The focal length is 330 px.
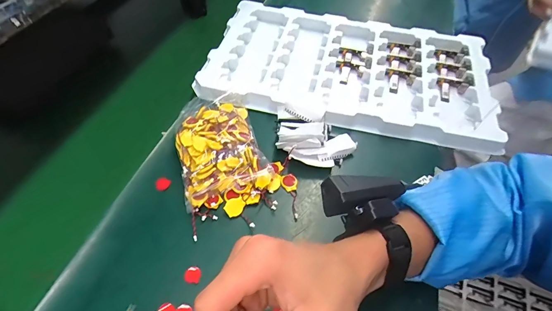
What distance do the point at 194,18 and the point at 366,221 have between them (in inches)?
22.43

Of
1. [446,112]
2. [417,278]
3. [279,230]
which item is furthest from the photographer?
[446,112]

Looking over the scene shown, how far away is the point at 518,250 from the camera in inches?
12.40

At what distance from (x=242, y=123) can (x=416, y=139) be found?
237 mm

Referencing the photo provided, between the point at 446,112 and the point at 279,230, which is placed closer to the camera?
the point at 279,230

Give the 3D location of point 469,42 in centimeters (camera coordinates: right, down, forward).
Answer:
(32.2, -18.8, 55.1)

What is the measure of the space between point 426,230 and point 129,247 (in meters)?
0.290

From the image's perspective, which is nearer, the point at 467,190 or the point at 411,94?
the point at 467,190

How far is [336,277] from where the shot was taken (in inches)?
8.65

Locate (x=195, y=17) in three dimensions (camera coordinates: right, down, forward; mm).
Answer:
(-164, -279, 672)

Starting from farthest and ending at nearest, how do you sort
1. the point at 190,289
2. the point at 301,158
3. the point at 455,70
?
the point at 455,70
the point at 301,158
the point at 190,289

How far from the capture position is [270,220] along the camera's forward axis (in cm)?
37.7

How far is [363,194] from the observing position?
278mm

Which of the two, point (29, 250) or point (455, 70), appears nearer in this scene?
point (29, 250)

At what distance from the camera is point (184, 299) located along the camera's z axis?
1.059 feet

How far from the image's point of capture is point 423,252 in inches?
11.35

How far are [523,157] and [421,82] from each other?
209mm

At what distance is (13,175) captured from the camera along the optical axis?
511 mm

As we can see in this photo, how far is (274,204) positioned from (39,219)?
0.291 m

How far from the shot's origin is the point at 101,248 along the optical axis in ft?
1.112

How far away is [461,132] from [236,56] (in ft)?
1.132

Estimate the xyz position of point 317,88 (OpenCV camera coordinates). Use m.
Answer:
(0.062, -0.100, 0.492)

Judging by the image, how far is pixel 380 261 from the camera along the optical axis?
0.252 m
